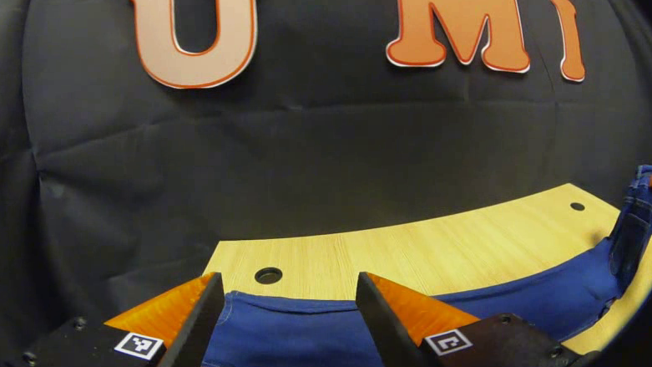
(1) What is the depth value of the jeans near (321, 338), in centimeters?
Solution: Roughly 35.9 cm
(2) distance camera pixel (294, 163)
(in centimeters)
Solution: Roughly 55.8 cm
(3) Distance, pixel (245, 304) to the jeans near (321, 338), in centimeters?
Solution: Roughly 16.2 cm
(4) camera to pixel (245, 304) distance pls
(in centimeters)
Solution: Roughly 43.3 cm
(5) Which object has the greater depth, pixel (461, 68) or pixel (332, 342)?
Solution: Pixel (461, 68)
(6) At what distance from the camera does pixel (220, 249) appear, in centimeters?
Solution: Roughly 63.7 cm
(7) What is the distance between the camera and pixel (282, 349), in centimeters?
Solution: Roughly 33.8 cm
